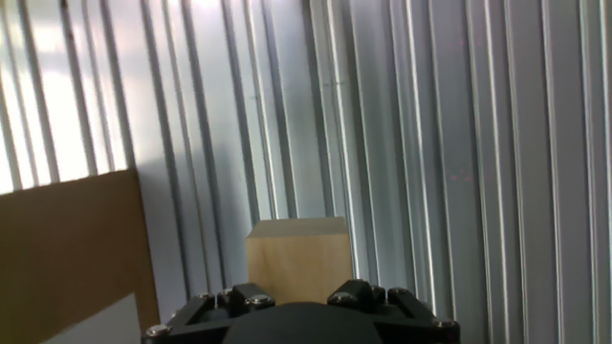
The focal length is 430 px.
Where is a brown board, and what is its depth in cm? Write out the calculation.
Pixel: (68, 258)
Edges: (57, 183), (78, 321)
Size in the image = √((78 - 57)² + (321 - 183)²) = 140 px
True size ≈ 12.2 cm
Depth = focal length × true size / size in the image = 430 × 12.2 / 140 = 37.5 cm
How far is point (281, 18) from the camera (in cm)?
43.8
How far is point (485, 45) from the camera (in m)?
0.45
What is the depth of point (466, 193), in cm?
46.4
